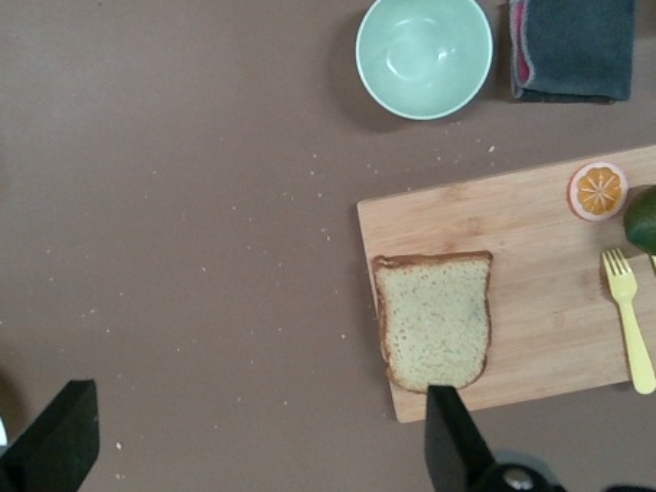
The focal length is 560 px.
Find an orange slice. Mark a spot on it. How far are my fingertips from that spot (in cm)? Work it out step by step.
Where the fingertips would meet: pixel (266, 397), depth ≈ 16.4 cm
Orange slice: pixel (599, 185), depth ≈ 53.9 cm
Ahead = object depth − fingertip depth = 53.9 − 16.4 = 37.5 cm
Right of the fingertips ≈ 29.8 cm
Down from the fingertips ≈ -6.8 cm
Straight-line distance = √(ahead² + right² + down²) = √(37.5² + 29.8² + (-6.8)²) = 48.4 cm
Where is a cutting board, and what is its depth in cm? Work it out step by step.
Pixel: (557, 336)
Edges: (522, 170), (564, 393)
Size in pixels = √((564 − 522)² + (393 − 170)²) = 227 px
Physical size ≈ 23.9 cm
Depth = focal length × physical size ÷ size in pixels = 560 × 23.9 ÷ 227 = 59.0 cm
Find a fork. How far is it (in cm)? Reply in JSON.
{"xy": [622, 279], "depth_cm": 54.6}
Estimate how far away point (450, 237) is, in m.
0.555
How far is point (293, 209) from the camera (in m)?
0.565
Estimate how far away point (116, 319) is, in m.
0.583
